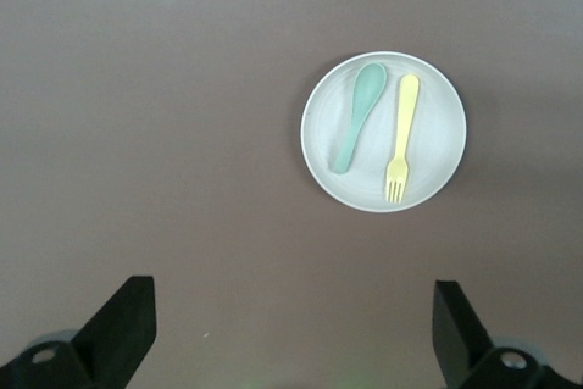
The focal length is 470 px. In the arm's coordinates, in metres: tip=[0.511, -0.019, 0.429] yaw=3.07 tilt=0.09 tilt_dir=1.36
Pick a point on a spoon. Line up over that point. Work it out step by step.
Spoon: at (361, 118)
Where the gripper would land: (320, 117)
Offset right in the image ≈ 0.050 m
Offset up in the image ≈ -0.001 m
Image right, in the arm's axes = (cos(yaw), sin(yaw)) = (cos(3.07), sin(3.07)) = (-0.997, 0.072)
Image up, in the arm's axes = (-sin(yaw), cos(yaw)) = (-0.072, -0.997)
Move = offset right × image right + offset up × image up = 0.050 × (-0.997, 0.072) + (-0.001) × (-0.072, -0.997) = (-0.050, 0.005) m
Target = tip + move = (0.511, -0.019) + (-0.050, 0.005) = (0.461, -0.014) m
Distance to move = √((-0.050)² + 0.005²) = 0.050 m
Lined up already (within 0.02 m)? 0.050 ≥ 0.02, so no
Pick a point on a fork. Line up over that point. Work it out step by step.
Fork: at (399, 134)
Where the gripper would land: (320, 117)
Offset right in the image ≈ 0.097 m
Offset up in the image ≈ -0.022 m
Image right, in the arm's axes = (cos(yaw), sin(yaw)) = (cos(3.07), sin(3.07)) = (-0.997, 0.072)
Image up, in the arm's axes = (-sin(yaw), cos(yaw)) = (-0.072, -0.997)
Move = offset right × image right + offset up × image up = 0.097 × (-0.997, 0.072) + (-0.022) × (-0.072, -0.997) = (-0.095, 0.029) m
Target = tip + move = (0.511, -0.019) + (-0.095, 0.029) = (0.416, 0.010) m
Distance to move = √((-0.095)² + 0.029²) = 0.099 m
Lined up already (within 0.02 m)? 0.099 ≥ 0.02, so no
